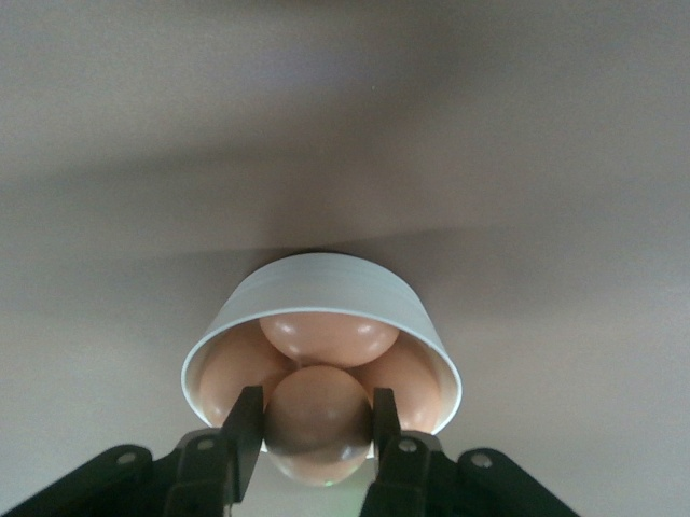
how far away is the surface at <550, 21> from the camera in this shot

12.5 cm

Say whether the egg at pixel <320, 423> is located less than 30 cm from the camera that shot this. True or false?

true

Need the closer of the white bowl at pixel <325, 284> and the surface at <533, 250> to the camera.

the white bowl at pixel <325, 284>

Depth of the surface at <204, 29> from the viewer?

12.7 cm

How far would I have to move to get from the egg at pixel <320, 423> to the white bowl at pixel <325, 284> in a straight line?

4.9 cm

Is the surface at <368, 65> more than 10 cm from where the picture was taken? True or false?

true

